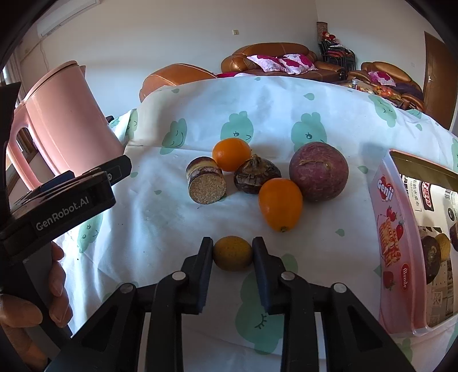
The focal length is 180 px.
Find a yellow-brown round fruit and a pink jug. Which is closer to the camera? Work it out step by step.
Yellow-brown round fruit: at (232, 253), depth ≈ 10.6 cm
Pink jug: at (91, 145), depth ≈ 20.0 cm
Compare the depths: 10.6 < 20.0
Closer to the camera: yellow-brown round fruit
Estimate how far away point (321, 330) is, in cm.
7.7
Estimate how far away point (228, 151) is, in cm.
16.9
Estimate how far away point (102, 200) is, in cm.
7.5
